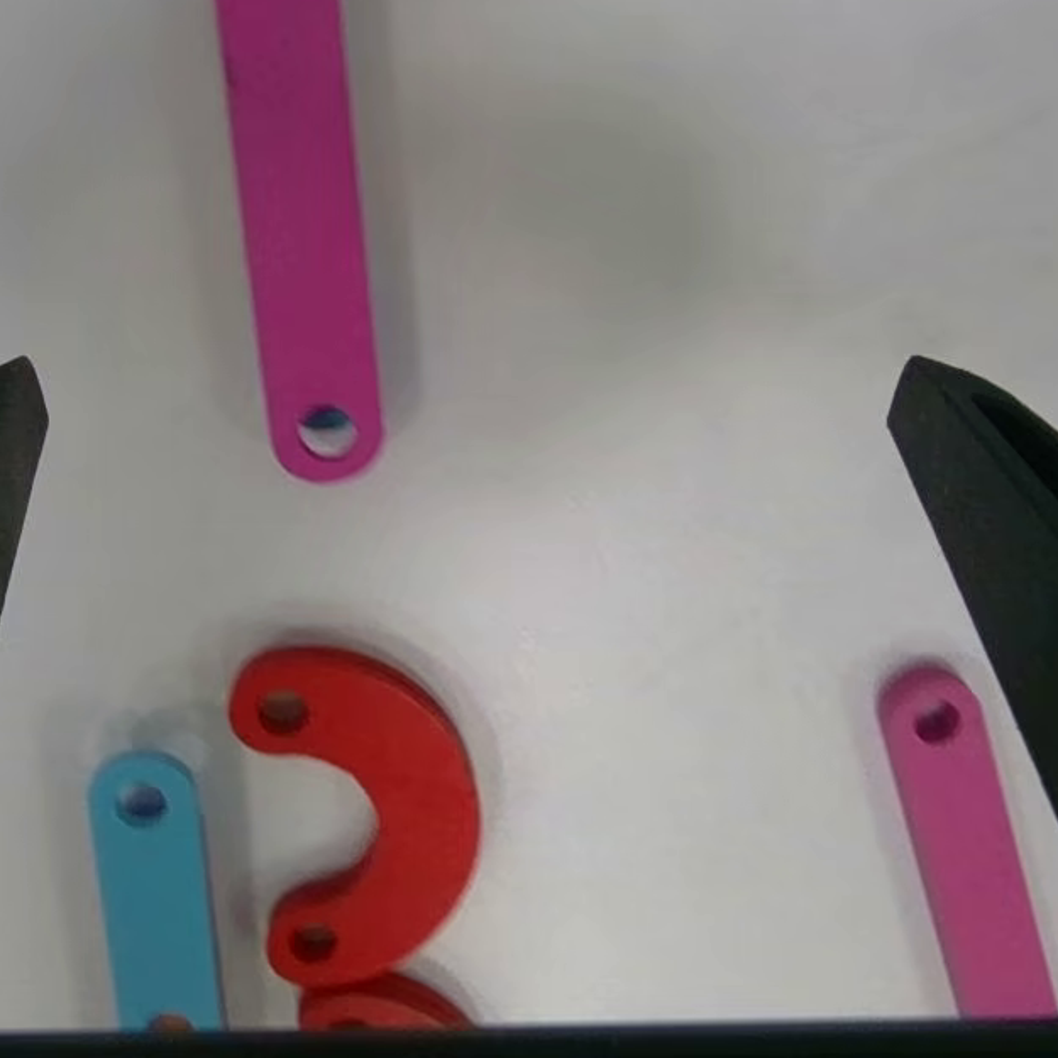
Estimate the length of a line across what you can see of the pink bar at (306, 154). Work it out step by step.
True size ≈ 1.9 cm
Edge pixels: (235, 163), (353, 149)
Size in pixels = √((353 − 235)² + (163 − 149)²) = 119 px
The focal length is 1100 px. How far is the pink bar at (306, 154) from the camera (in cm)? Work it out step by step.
Depth = focal length × true size ÷ size in pixels = 1100 × 1.9 ÷ 119 = 17.6 cm
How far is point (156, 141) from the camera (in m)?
0.188
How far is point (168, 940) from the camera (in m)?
0.209
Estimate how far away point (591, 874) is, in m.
0.222
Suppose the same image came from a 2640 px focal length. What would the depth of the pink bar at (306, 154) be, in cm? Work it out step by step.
Depth = focal length × true size ÷ size in pixels = 2640 × 1.9 ÷ 119 = 42.2 cm
